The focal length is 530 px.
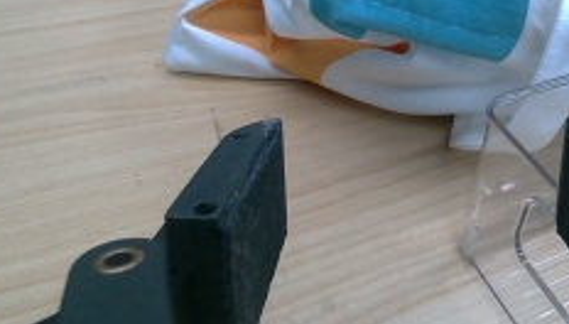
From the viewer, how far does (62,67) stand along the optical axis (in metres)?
0.346

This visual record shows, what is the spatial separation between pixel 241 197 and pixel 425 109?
20.1 cm

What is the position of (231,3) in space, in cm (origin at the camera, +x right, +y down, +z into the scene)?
(-3.0, -9.3, 31.4)

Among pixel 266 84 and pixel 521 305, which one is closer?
pixel 521 305

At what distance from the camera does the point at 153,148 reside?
0.952 feet

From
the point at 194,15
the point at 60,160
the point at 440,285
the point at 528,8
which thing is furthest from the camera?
the point at 194,15

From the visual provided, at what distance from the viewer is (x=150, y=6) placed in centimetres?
39.6

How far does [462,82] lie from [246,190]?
0.601 ft

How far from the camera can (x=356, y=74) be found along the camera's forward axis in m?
0.268

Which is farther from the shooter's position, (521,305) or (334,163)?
(334,163)

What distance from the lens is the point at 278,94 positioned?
315 mm

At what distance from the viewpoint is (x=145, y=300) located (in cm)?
6.3

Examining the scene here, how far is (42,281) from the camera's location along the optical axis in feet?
0.785

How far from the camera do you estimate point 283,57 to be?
302mm

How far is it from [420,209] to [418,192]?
0.036 ft

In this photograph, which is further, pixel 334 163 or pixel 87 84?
pixel 87 84

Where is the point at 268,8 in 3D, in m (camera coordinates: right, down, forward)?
(-0.008, -0.080, 0.277)

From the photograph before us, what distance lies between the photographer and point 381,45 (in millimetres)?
246

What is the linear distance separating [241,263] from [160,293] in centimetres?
1.6

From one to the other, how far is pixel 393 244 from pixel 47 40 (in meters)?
0.267

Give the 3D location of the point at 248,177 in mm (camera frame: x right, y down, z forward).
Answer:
(-5, 2, 83)

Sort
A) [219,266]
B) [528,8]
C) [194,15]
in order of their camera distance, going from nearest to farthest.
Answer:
1. [219,266]
2. [528,8]
3. [194,15]

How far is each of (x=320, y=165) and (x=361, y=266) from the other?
2.47 inches
